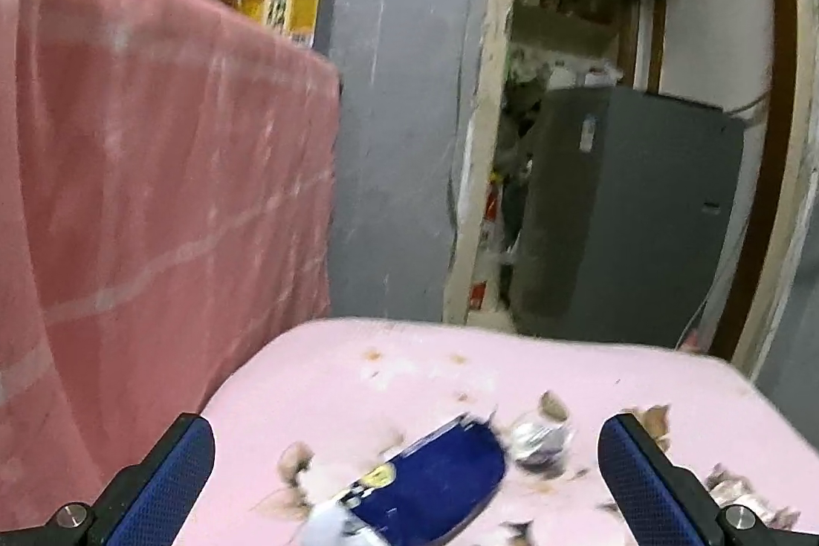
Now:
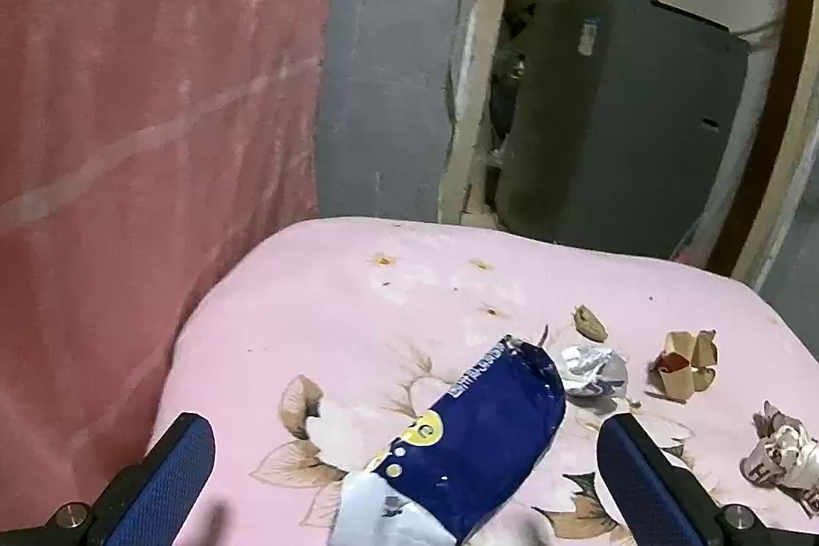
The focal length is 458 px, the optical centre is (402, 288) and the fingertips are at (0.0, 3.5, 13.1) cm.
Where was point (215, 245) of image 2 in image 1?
[236, 338]
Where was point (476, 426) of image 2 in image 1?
[425, 477]
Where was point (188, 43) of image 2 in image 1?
[214, 177]
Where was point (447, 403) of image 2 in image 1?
[401, 459]
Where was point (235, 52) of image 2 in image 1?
[252, 178]
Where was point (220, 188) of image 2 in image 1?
[241, 291]
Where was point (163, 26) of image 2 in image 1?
[194, 167]
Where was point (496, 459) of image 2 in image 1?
[440, 504]
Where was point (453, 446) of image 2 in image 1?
[405, 492]
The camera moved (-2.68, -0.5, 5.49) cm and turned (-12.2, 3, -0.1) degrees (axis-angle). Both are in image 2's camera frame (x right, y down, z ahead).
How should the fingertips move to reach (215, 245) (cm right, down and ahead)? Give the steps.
Same point in image 1: (236, 338)
Lens distortion: small
Corrected for the turn = (236, 338) rotated by (12.2, -3, 0.1) degrees = (208, 240)
Shift in x = 208 - 215 = -7 px, too small to triangulate
Depth ~ 28.0 cm
Right of the camera ~ -12.2 cm
Down from the camera ~ -2.8 cm
From the fingertips = (right, down, depth) - fingertips = (-12.2, -2.8, 28.0) - (0.0, 3.5, 13.1) = (-12.2, -6.3, 14.9) cm
Between the fingers? no
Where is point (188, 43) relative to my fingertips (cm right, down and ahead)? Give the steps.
Same point in image 1: (214, 177)
Lens distortion: too large to triangulate
Depth ~ 17.2 cm
Right of the camera ~ -9.9 cm
Down from the camera ~ -11.3 cm
From the fingertips = (right, down, depth) - fingertips = (-9.9, -11.3, 17.2) - (0.0, 3.5, 13.1) = (-9.9, -14.8, 4.1) cm
Between the fingers? no
